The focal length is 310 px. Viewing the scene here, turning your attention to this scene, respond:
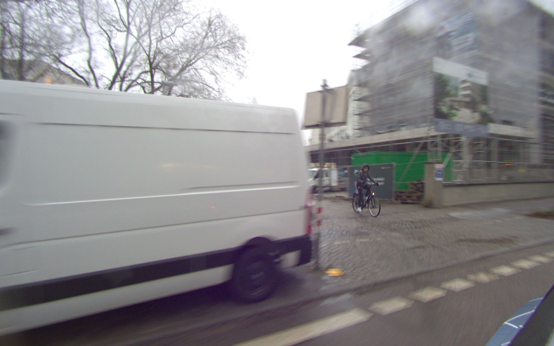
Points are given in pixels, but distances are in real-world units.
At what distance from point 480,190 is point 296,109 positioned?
587 inches

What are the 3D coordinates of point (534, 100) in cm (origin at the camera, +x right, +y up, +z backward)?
(2878, 785, -3515)

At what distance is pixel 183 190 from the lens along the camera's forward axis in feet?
10.9

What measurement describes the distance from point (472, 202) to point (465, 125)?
3.75 m

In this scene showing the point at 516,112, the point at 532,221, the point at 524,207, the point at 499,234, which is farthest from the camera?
the point at 516,112

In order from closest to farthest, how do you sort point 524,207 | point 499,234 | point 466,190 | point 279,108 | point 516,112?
1. point 279,108
2. point 499,234
3. point 524,207
4. point 466,190
5. point 516,112

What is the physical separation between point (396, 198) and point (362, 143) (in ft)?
77.1

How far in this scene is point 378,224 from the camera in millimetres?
9263

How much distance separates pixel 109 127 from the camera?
2.98 m

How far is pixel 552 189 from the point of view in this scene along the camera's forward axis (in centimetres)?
1955

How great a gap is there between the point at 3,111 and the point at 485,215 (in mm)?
13374

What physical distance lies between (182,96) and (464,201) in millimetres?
15150

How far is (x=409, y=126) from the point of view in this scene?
3604 cm

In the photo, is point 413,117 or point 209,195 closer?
point 209,195

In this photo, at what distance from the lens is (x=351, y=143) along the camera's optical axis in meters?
39.0

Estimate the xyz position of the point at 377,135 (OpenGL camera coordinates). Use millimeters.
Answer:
(11458, 4163, -35579)

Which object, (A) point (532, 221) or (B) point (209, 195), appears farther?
(A) point (532, 221)

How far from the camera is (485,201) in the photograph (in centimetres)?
1557

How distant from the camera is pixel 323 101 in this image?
17.4 feet

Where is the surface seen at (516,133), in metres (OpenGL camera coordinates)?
(23.13, 3.69, -30.37)

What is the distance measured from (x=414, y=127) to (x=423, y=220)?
77.7 ft

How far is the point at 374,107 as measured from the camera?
40.6 meters
